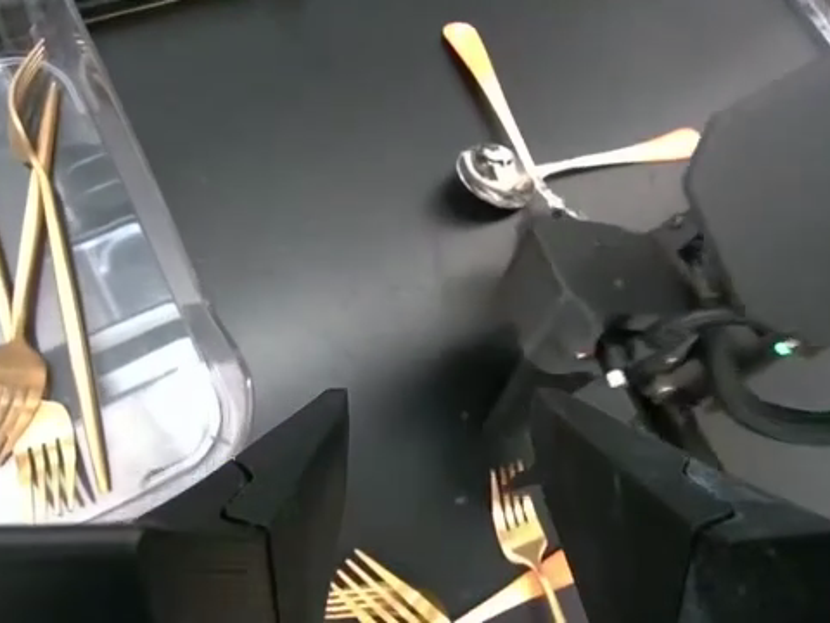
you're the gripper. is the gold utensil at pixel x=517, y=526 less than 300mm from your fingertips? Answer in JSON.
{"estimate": true}
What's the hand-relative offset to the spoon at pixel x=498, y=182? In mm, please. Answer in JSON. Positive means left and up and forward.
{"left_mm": -50, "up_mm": 19, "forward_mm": 228}
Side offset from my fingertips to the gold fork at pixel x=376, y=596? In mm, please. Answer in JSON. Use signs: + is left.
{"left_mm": 18}
